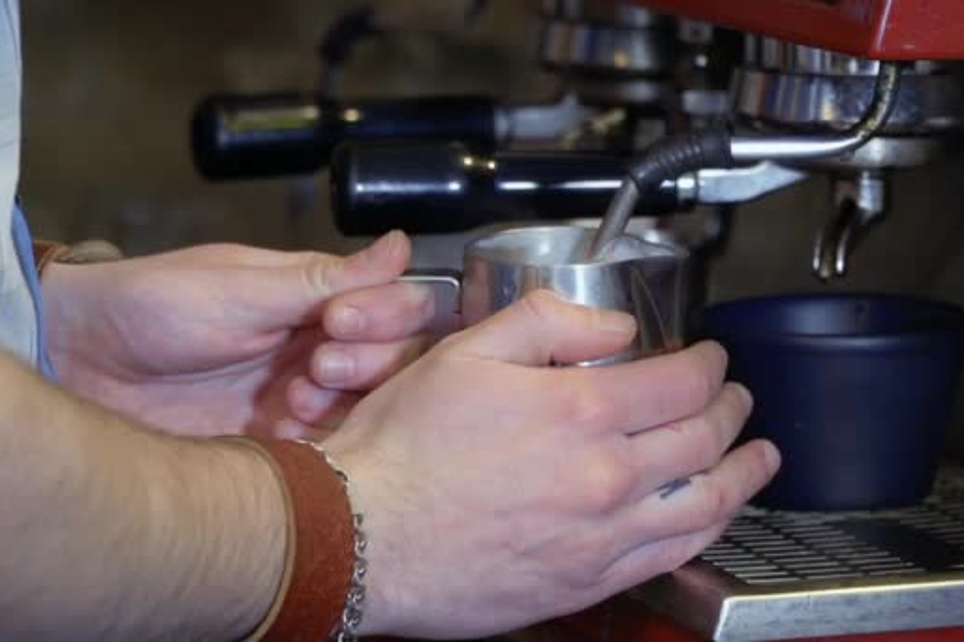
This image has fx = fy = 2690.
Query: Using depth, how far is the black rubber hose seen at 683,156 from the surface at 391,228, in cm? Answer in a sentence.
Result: The 3D distance between the black rubber hose seen at 683,156 and the surface at 391,228 comes to 15.4 cm.
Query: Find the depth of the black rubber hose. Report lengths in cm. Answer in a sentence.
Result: The black rubber hose is at a depth of 100.9 cm.
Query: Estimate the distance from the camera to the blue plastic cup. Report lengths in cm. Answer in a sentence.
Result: Seen from the camera, the blue plastic cup lies at a depth of 104.8 cm.
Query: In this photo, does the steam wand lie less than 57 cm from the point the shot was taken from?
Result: no
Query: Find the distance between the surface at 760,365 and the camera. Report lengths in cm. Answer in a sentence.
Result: The distance between the lens and the surface at 760,365 is 106.0 cm.
